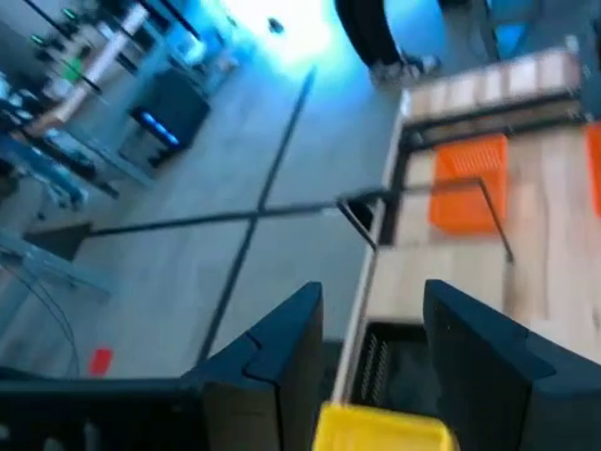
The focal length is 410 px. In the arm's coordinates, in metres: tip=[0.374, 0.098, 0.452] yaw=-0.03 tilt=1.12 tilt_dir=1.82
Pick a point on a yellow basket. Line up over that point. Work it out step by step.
Yellow basket: at (383, 430)
Spot straight below the gripper: below the image
Offset right in the image ≈ -0.173 m
Offset up in the image ≈ 0.073 m
Image right, in the arm's axes = (cos(yaw), sin(yaw)) = (cos(-0.03), sin(-0.03)) = (1.000, -0.030)
Image up, in the arm's axes = (-sin(yaw), cos(yaw)) = (0.030, 1.000)
Move = offset right × image right + offset up × image up = -0.173 × (1.000, -0.030) + 0.073 × (0.030, 1.000) = (-0.171, 0.078) m
Goal = tip + move = (0.374, 0.098) + (-0.171, 0.078) = (0.203, 0.176) m
Length of the move = √((-0.171)² + 0.078²) = 0.188 m
Lined up already (within 0.02 m)? 0.188 ≥ 0.02, so no
